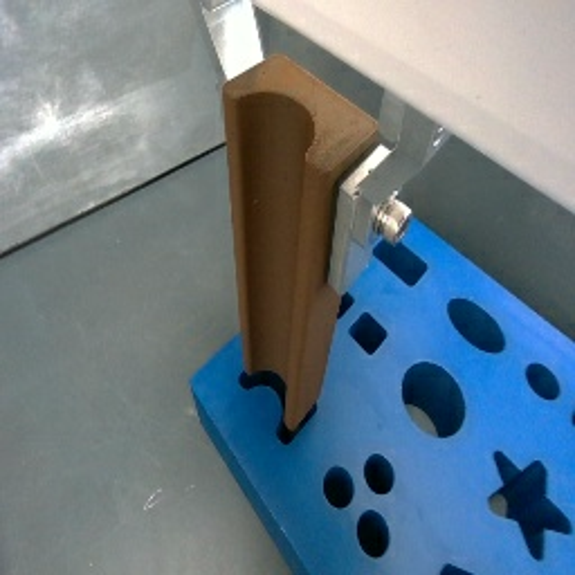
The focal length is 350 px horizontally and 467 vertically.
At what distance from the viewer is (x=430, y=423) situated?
11.04 inches

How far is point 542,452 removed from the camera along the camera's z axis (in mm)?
222

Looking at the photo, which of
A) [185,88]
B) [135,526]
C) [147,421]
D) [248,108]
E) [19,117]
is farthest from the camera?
[185,88]

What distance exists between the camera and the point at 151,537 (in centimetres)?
24.0

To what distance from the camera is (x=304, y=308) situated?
141 mm

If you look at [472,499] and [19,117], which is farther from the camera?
[19,117]

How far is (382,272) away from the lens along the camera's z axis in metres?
0.296

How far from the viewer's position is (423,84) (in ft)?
0.238

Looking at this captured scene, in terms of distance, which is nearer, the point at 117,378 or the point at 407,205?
the point at 117,378

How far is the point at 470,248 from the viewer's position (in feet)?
1.108

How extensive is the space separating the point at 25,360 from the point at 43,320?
0.109 ft

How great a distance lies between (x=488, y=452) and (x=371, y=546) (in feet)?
0.286

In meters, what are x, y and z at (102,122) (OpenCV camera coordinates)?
(-0.208, -0.144, 0.404)

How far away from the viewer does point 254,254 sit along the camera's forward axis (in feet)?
0.558

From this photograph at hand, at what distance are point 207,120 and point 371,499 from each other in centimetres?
39.1

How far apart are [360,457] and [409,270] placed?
15.1 centimetres

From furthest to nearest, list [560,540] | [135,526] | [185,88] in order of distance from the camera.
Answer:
1. [185,88]
2. [135,526]
3. [560,540]

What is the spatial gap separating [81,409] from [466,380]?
0.977ft

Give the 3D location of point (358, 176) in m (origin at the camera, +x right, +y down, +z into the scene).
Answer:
(0.024, -0.026, 0.109)

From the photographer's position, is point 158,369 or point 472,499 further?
point 158,369

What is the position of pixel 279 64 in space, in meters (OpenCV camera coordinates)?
(0.000, -0.062, 0.129)

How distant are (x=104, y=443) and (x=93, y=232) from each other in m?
0.194

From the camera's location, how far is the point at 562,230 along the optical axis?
27.8cm
